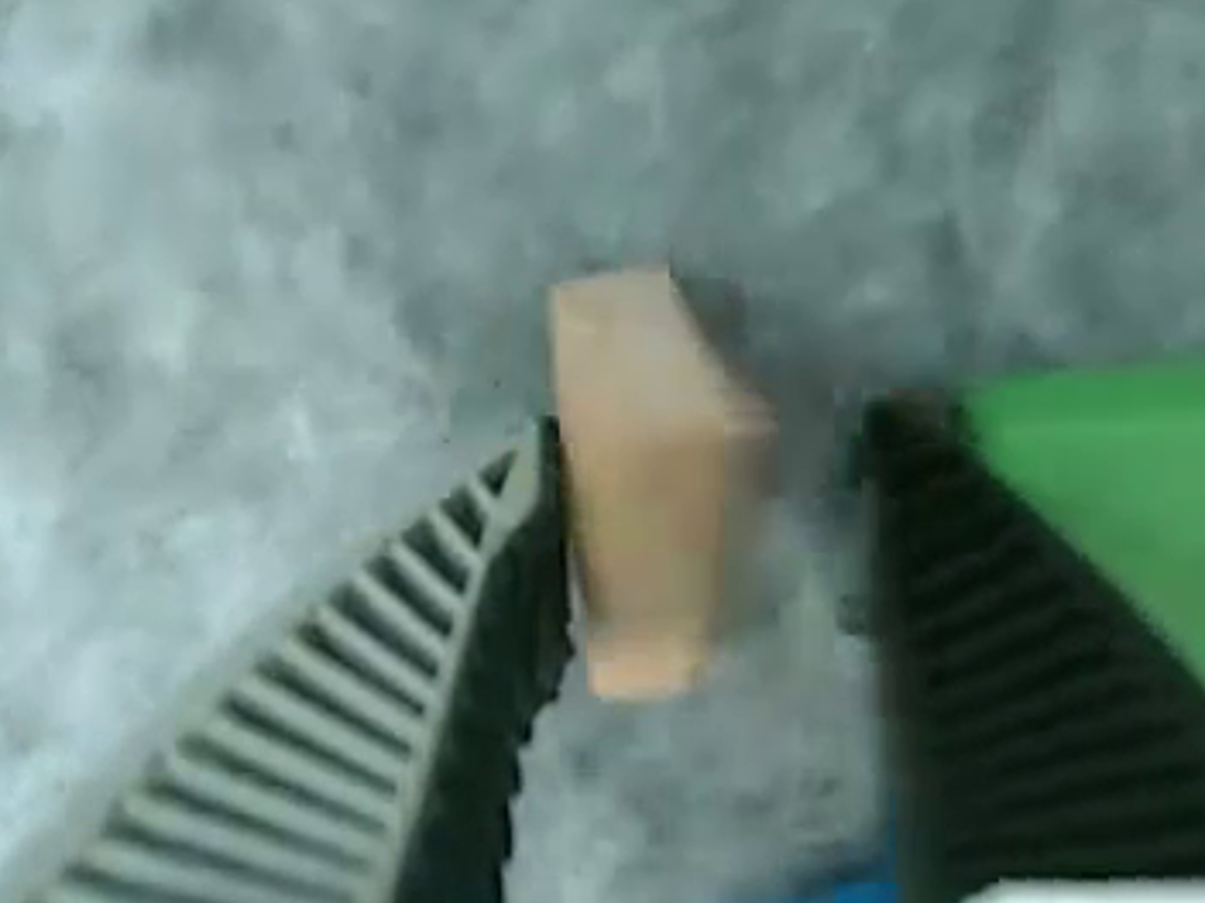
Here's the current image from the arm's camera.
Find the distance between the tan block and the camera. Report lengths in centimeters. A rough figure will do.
10
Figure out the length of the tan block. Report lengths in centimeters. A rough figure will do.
3
